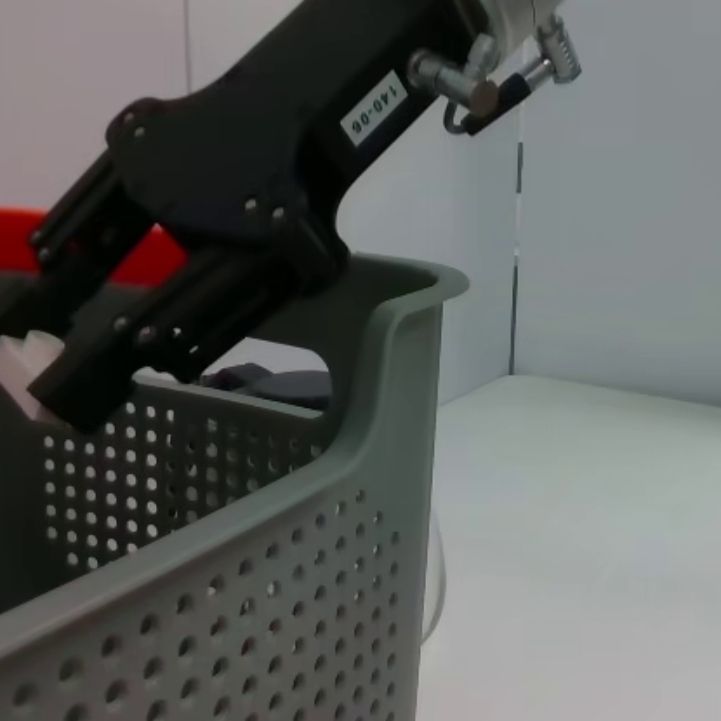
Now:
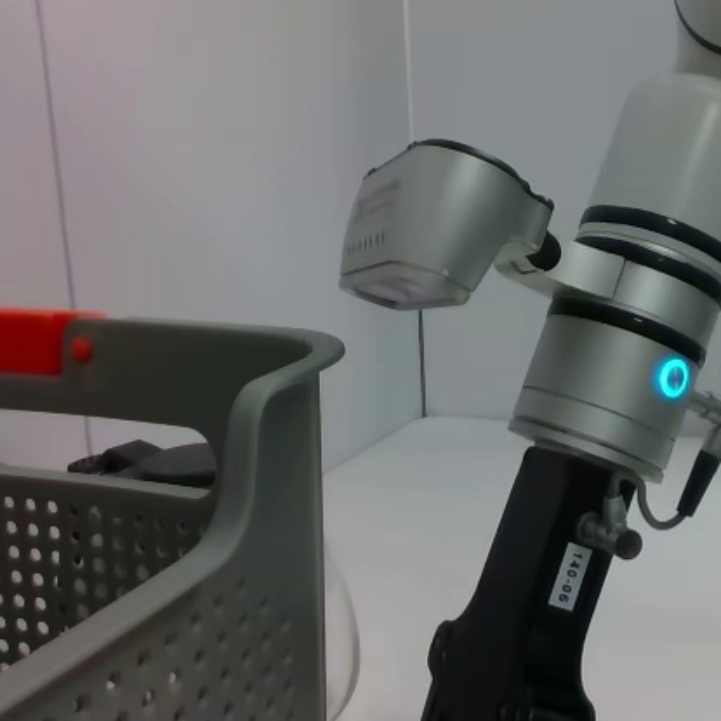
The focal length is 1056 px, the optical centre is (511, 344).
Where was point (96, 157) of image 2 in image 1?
hidden
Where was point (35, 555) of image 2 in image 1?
[151, 460]
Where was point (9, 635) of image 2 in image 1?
[119, 535]
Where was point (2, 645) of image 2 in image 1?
[111, 544]
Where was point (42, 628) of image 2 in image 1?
[151, 530]
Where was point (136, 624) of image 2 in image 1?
[271, 515]
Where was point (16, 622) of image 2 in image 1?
[127, 523]
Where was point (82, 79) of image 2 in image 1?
[219, 10]
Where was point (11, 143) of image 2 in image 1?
[149, 67]
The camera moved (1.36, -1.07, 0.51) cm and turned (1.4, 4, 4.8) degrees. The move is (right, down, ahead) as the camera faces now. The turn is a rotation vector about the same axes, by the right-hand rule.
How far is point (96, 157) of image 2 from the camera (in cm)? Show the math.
Same point in image 1: hidden, so can't triangulate
Depth ≈ 56.7 cm
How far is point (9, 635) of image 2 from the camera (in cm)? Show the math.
Same point in image 1: (119, 535)
Lens distortion: small
Without the rotation = (119, 535) rotated by (-1.4, -4, -4.8) degrees = (50, 604)
Parallax in x = 50 - 9 = 41 px
Pixels from centre = 50 - 511 = -461 px
Depth = (focal length * move right - pixels from centre * move ahead) / parallax = (1056 * 1.36 - (-461) * 0.51) / 41 = (1436.16 - (-235.11)) / 41 = 1671.27 / 41 = 40.8 cm
